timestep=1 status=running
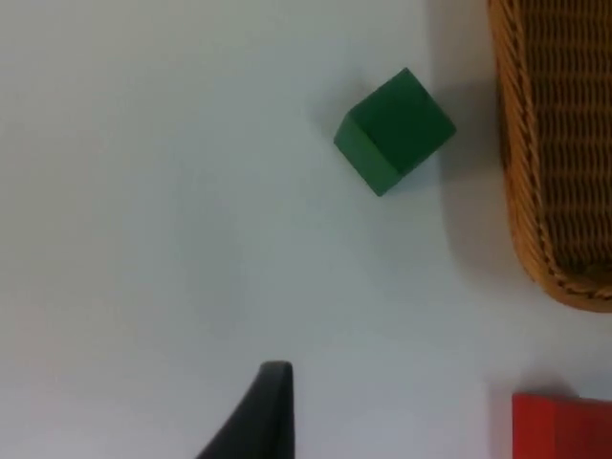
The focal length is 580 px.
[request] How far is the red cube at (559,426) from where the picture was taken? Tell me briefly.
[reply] 13.0 inches.
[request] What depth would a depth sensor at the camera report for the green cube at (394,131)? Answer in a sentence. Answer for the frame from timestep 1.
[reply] The camera is 13.7 inches from the green cube at (394,131).
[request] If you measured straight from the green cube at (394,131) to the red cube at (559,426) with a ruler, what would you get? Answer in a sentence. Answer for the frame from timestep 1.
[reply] I get 7.5 inches.
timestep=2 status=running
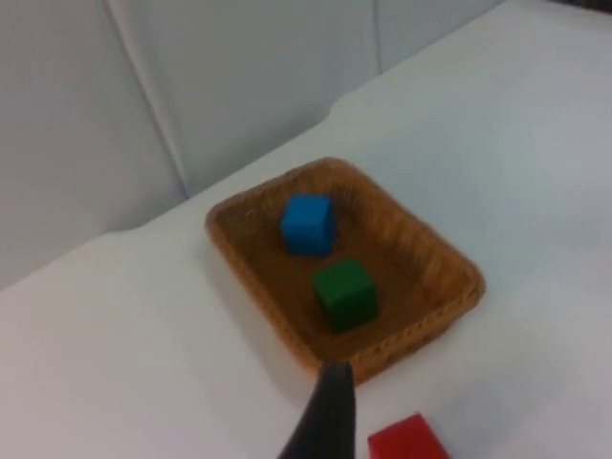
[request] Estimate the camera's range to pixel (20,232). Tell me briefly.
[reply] Maybe 28.1 inches.
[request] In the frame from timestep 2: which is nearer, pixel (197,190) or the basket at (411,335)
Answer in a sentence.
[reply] Pretty sure it's the basket at (411,335).
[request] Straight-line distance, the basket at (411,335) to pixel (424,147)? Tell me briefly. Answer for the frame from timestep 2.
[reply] About 15.0 inches apart.
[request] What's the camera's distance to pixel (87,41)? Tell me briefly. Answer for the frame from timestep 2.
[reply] 25.9 inches or so.
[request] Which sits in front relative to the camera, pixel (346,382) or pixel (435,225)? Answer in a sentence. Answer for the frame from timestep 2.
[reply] The nearer one is pixel (346,382).
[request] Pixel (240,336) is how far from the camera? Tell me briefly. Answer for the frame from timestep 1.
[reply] Around 14.2 inches.
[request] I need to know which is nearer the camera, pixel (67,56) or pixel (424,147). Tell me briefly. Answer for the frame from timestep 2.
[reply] Going with pixel (67,56).
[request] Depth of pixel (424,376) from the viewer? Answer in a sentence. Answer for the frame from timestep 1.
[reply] That's 14.6 inches.
